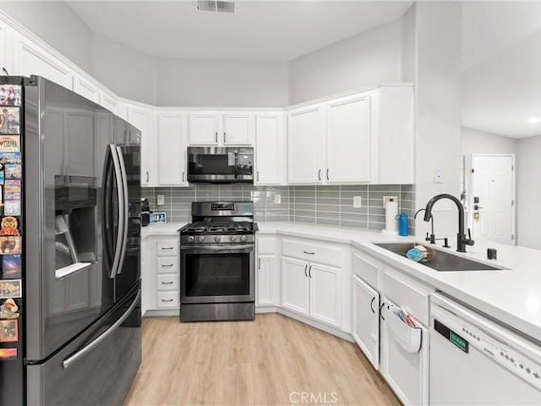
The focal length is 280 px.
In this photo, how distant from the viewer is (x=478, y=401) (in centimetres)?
111

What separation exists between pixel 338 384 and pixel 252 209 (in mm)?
2049

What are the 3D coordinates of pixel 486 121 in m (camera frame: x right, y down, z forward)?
(4.38, -1.66, 5.95)

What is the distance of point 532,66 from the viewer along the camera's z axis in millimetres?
3630

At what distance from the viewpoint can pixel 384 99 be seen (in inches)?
100

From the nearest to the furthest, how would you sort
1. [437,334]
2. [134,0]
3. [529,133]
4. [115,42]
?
[437,334] < [134,0] < [115,42] < [529,133]

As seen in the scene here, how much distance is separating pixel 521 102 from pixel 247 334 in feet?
18.3

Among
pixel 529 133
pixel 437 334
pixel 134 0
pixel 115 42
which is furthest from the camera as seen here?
pixel 529 133

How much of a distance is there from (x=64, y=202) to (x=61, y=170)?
0.13 metres

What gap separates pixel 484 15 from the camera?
2.64 metres

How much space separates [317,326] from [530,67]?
13.5 feet

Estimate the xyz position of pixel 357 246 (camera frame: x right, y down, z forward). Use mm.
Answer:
(700, 352, 2306)

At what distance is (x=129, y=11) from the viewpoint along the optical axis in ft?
8.24

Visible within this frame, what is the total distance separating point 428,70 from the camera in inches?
98.6

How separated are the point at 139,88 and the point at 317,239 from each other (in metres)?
2.67

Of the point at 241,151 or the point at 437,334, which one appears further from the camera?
the point at 241,151

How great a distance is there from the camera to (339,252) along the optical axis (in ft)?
8.26

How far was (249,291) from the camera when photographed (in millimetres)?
2903

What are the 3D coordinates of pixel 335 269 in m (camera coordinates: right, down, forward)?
(0.57, 0.59, 2.55)

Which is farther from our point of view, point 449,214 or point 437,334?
point 449,214

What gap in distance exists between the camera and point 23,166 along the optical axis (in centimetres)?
102

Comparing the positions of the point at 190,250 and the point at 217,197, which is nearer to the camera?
the point at 190,250

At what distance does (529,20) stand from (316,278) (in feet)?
10.1
